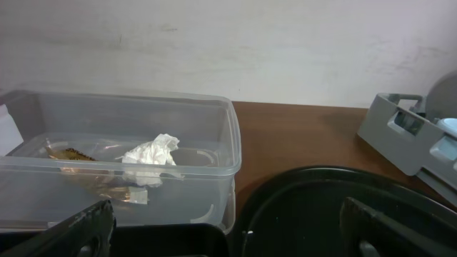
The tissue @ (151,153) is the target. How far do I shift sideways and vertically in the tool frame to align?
Left 10.6 cm, down 9.8 cm.
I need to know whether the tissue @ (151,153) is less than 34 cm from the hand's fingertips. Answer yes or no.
Yes.
